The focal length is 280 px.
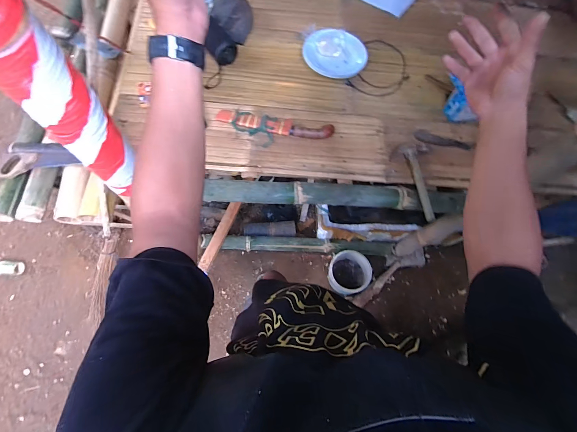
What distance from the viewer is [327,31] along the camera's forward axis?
40.60 inches

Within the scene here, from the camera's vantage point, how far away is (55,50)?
459mm

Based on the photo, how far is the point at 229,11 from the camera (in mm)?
981

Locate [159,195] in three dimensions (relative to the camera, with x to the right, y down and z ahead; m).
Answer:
(-0.151, -0.024, 0.332)

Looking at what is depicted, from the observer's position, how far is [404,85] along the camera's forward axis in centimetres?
107.0

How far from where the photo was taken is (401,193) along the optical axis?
0.890m

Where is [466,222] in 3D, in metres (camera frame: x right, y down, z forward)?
(0.281, 0.010, 0.448)

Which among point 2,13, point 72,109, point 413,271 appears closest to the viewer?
point 2,13

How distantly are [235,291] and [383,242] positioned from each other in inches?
31.67

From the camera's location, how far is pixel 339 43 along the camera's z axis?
104.9 centimetres

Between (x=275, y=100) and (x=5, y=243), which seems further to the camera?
(x=5, y=243)

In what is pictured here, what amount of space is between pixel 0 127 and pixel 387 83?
241.5cm

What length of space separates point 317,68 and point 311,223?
82.0 cm

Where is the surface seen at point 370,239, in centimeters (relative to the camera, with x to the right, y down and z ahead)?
(39.9, 11.3, 137.9)

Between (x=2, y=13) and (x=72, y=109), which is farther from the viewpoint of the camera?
(x=72, y=109)

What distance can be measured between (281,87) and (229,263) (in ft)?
2.976

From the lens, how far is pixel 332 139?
3.084 ft

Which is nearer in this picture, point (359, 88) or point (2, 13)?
point (2, 13)

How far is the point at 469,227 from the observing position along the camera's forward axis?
0.439 m

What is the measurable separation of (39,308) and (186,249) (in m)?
1.664

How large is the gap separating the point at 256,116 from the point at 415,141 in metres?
0.549

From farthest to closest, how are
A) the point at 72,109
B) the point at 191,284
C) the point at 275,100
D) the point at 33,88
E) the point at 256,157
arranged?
the point at 275,100 → the point at 256,157 → the point at 72,109 → the point at 33,88 → the point at 191,284

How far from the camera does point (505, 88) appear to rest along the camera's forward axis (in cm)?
39.3
